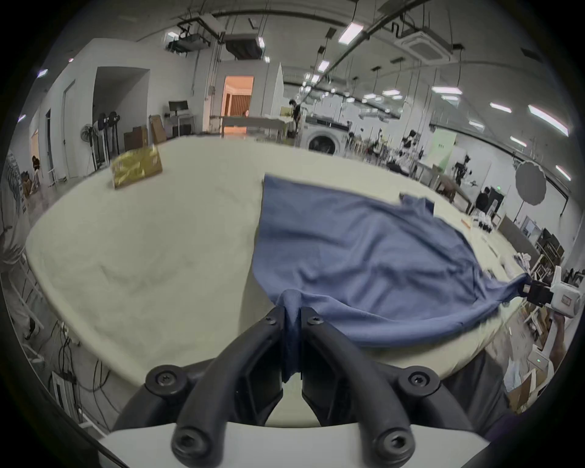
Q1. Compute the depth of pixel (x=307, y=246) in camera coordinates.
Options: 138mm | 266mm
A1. 266mm

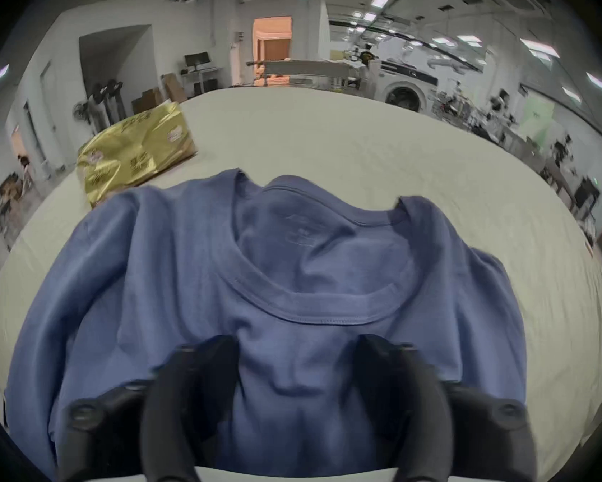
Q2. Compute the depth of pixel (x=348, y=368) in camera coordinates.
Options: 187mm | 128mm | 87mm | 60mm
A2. 128mm

